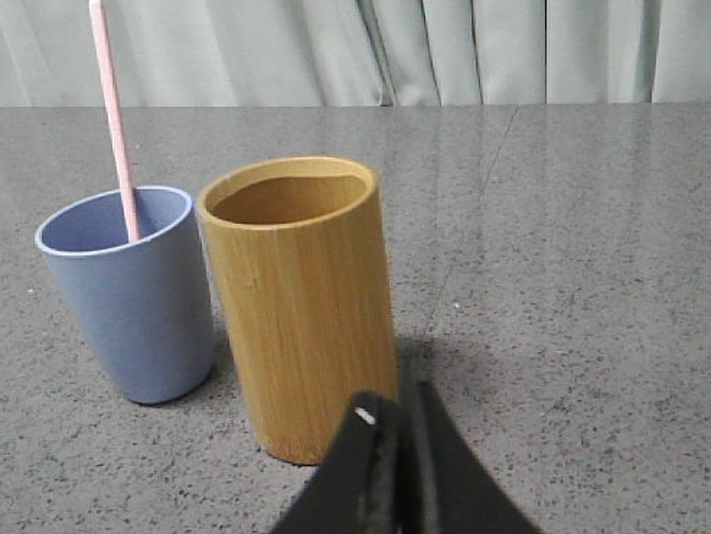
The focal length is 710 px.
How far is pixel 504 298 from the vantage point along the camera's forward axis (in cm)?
45.6

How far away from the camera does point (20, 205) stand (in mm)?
699

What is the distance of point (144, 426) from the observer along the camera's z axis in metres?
0.393

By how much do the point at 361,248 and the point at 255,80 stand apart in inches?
24.26

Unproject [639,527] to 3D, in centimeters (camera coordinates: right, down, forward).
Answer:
(11.8, 10.8, 29.7)

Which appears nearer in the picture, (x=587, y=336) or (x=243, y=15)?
(x=587, y=336)

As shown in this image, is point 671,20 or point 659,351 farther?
point 671,20

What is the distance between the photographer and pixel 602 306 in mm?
434

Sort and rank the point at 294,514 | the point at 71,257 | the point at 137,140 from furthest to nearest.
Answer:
the point at 137,140 > the point at 71,257 > the point at 294,514

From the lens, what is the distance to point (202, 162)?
2.430 feet

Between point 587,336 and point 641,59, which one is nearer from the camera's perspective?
point 587,336

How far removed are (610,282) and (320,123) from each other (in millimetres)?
441

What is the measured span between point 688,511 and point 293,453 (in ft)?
0.591

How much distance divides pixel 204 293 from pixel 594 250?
0.886 ft

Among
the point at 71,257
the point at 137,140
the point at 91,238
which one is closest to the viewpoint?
the point at 71,257

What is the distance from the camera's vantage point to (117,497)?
13.83 inches

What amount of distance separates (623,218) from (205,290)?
315 millimetres

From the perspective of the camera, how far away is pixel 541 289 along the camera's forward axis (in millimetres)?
459

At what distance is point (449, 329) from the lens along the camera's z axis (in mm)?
433

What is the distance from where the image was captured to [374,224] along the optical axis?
31.8 centimetres

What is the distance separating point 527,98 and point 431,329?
0.432 metres

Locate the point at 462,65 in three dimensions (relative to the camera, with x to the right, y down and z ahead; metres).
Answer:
(0.118, -0.223, 0.779)

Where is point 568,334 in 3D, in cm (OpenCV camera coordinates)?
(12.5, 3.9, 41.5)
